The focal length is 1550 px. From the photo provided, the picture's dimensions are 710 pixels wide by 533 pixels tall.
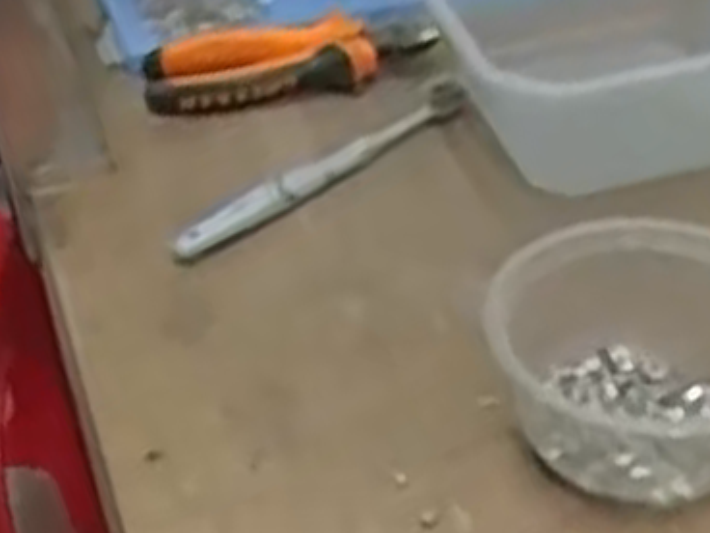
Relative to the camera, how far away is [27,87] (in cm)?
79.2

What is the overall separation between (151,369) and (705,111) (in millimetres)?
268

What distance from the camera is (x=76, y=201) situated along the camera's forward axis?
72.0 centimetres

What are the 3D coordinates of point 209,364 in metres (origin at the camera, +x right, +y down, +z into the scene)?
(-0.060, 0.040, 0.635)

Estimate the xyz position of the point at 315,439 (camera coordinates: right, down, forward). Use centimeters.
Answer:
(-1.5, 6.7, 60.0)

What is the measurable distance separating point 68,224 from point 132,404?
0.124 meters

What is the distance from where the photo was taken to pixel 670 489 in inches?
22.30

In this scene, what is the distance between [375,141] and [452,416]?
179mm

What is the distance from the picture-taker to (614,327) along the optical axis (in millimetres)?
611

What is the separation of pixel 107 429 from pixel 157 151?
19.5 cm

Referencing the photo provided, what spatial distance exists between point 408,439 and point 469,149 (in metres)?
0.194

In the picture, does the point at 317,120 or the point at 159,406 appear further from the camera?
the point at 317,120

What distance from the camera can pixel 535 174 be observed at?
702mm

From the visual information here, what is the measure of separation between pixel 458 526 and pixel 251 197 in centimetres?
20.6

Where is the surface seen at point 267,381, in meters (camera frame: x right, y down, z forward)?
(-0.035, 0.046, 0.626)

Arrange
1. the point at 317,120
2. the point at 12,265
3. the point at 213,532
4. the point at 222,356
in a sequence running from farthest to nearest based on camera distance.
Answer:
the point at 12,265 → the point at 317,120 → the point at 222,356 → the point at 213,532

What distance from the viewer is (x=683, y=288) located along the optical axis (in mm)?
605

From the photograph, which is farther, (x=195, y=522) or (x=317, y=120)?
(x=317, y=120)

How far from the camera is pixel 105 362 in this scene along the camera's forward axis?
0.634 metres

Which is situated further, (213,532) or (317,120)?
(317,120)

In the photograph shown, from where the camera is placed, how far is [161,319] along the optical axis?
0.654 m

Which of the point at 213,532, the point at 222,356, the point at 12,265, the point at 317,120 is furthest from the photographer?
the point at 12,265

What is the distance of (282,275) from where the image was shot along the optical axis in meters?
0.672
